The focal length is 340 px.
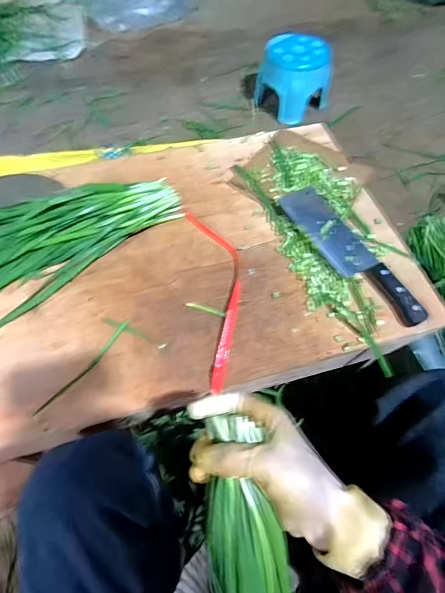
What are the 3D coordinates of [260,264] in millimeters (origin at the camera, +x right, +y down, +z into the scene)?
(57, -47, 502)

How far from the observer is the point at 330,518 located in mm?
240

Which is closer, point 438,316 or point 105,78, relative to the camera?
point 438,316

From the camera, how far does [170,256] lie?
1.662 feet

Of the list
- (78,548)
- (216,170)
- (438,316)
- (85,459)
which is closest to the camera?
(78,548)

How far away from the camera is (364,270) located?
489 millimetres

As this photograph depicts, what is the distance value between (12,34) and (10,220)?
1.445 metres

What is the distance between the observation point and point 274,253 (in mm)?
515

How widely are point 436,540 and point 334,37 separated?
1.778m

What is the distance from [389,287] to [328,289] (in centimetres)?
8.3

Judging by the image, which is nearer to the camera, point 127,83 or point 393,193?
point 393,193

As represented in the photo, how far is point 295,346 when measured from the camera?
1.448 ft

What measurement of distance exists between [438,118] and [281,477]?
1.261 metres

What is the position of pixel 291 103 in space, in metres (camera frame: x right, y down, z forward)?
(0.238, -0.665, 1.161)

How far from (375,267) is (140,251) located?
0.347 meters

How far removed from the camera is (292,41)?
3.627 ft

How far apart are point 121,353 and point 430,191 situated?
1068 mm

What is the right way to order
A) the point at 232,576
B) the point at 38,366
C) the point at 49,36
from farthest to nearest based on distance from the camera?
the point at 49,36, the point at 38,366, the point at 232,576

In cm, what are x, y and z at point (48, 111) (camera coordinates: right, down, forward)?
(-62.5, -66.6, 120.9)

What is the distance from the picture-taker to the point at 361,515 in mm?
248

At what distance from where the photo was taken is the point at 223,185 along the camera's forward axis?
57.9 centimetres

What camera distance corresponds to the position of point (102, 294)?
18.61 inches
